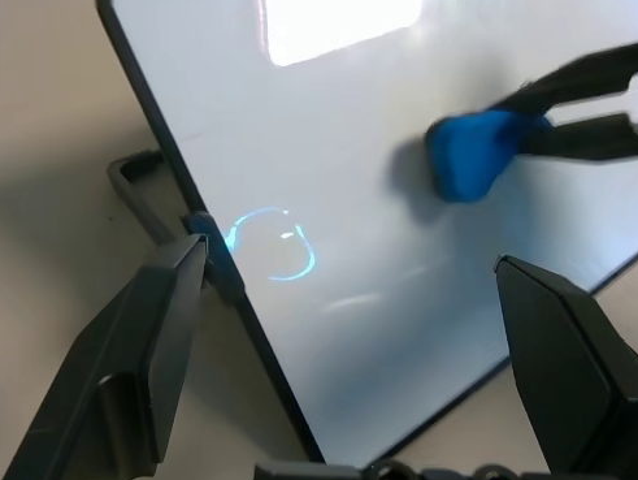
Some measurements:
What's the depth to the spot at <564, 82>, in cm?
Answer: 22.0 cm
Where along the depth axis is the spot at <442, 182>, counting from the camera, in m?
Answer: 0.216 m
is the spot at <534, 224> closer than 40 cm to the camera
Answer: Yes
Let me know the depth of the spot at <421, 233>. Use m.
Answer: 0.218 m
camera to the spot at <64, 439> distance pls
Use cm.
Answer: 6.5 cm
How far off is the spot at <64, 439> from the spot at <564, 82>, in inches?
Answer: 8.9 in
